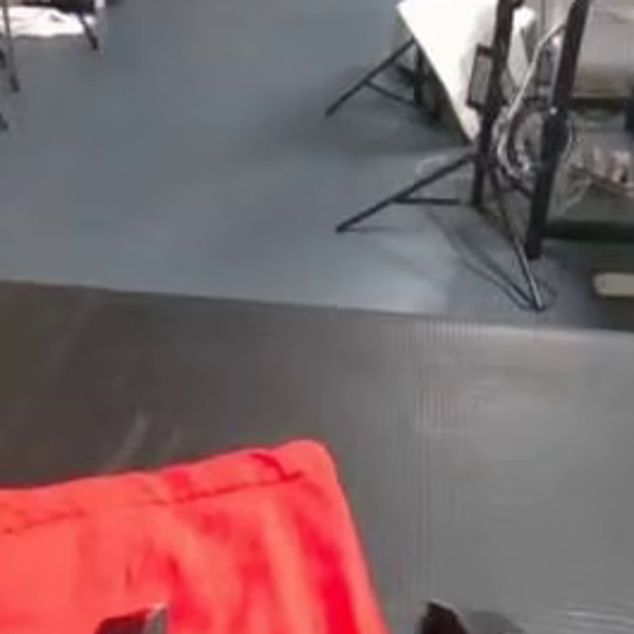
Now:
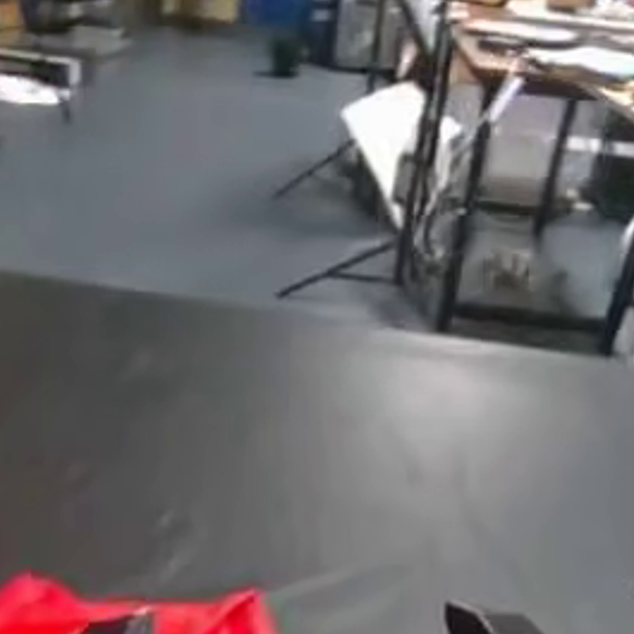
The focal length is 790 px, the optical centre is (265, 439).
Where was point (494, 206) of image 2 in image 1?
[582, 103]
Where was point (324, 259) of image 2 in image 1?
[389, 182]
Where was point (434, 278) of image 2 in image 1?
[520, 195]
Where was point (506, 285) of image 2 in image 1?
[601, 195]
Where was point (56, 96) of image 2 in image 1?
[80, 24]
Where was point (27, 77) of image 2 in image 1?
[48, 7]
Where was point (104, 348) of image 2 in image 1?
[58, 423]
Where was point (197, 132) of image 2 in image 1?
[236, 49]
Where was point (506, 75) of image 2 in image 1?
out of view
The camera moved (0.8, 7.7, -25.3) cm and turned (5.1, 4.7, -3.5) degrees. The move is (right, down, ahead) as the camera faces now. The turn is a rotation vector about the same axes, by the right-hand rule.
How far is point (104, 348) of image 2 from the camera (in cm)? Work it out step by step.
Same point in image 1: (58, 423)
Lens distortion: small
With the camera's turn undone = (58, 423) rotated by (-5.1, -4.7, 3.5) degrees = (-14, 479)
Shift in y = 479 - 348 = 131 px
Pixels from centre = 479 - 439 = 40 px
Depth = (focal length * move down - pixels from centre * move ahead) / shift = (790 * 7.7 - 40 * (-25.3)) / 131 = (6083 - (-1012)) / 131 = 7095 / 131 = 54.2 cm
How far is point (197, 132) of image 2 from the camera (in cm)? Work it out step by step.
Same point in image 1: (236, 49)
Lens distortion: small
With the camera's turn undone = (236, 49) rotated by (-5.1, -4.7, 3.5) degrees = (194, 128)
Shift in y = 128 - 132 = -4 px, too small to triangulate
Depth by eye: about 405.9 cm
